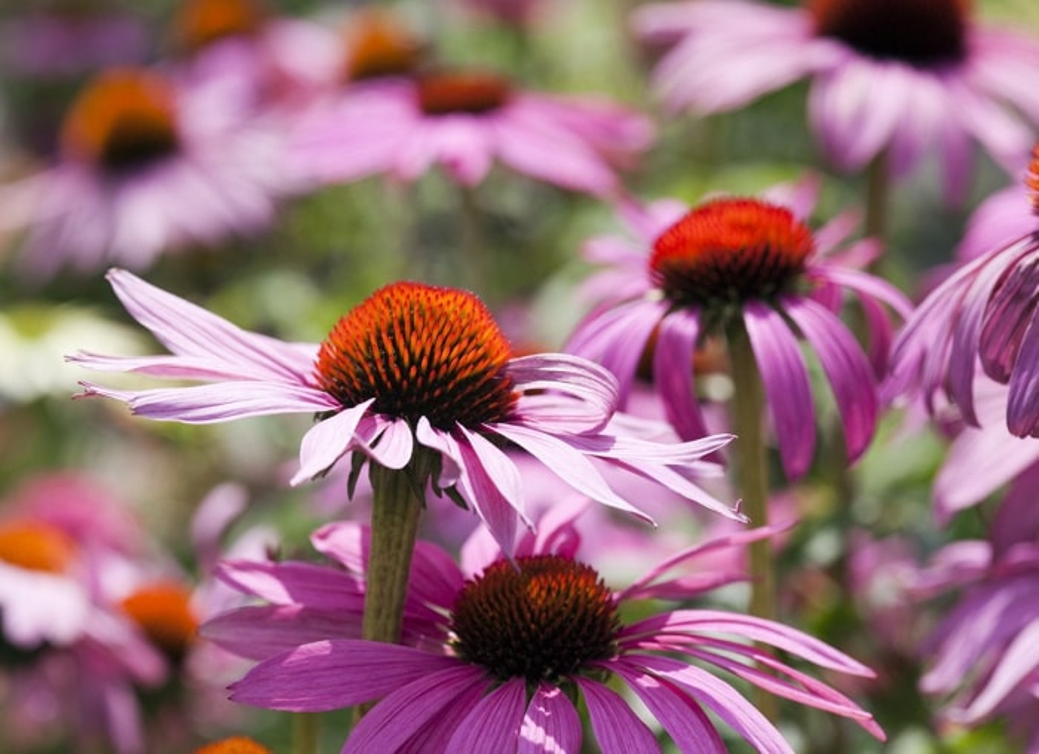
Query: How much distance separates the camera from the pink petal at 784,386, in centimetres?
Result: 46.2 cm
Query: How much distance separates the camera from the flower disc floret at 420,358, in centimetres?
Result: 42.9 cm
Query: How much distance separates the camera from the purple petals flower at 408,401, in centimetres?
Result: 42.6 cm
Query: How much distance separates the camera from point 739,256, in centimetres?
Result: 48.1 cm
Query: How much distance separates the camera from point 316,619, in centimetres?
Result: 43.5 cm
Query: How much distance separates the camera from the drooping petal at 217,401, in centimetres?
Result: 40.1 cm
